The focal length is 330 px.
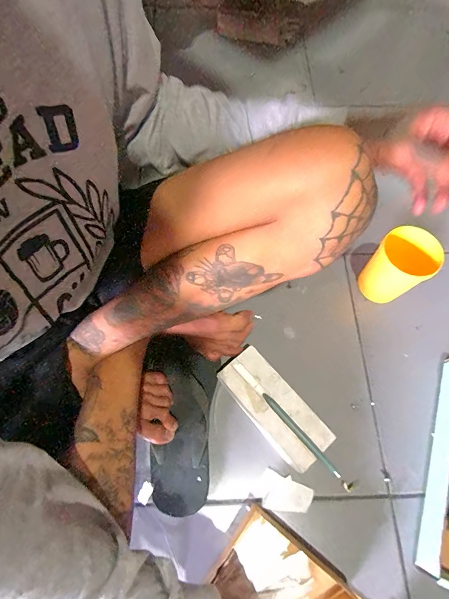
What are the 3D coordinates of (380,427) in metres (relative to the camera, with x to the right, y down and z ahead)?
(0.242, 0.199, 0.513)

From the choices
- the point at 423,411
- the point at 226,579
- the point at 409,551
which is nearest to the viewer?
the point at 226,579

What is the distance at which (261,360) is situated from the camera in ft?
1.682

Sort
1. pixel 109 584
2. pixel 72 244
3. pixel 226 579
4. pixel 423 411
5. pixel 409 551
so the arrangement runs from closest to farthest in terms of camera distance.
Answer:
pixel 109 584 < pixel 72 244 < pixel 226 579 < pixel 409 551 < pixel 423 411

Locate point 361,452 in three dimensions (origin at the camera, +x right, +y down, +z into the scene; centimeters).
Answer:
(20.8, 23.3, 50.5)

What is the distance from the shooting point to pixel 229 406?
52.6 cm

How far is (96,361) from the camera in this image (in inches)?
16.76

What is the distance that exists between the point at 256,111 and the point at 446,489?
0.539 meters

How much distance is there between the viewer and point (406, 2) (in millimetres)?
981

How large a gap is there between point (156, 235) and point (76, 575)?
316 millimetres

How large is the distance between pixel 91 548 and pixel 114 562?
0.025m

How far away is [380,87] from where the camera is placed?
1106 mm

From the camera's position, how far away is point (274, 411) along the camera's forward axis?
483mm

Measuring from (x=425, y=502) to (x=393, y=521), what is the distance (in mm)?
52

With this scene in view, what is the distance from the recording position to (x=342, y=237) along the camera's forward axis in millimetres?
290

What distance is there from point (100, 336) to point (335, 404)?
1.225 ft

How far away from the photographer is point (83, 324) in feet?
1.370

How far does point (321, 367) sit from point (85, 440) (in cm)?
36.4

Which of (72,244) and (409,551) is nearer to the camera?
(72,244)

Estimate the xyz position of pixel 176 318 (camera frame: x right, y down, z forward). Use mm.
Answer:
(-55, 22, 383)

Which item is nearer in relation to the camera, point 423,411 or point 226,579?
point 226,579

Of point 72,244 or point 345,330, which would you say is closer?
point 72,244

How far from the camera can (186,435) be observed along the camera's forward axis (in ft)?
1.639
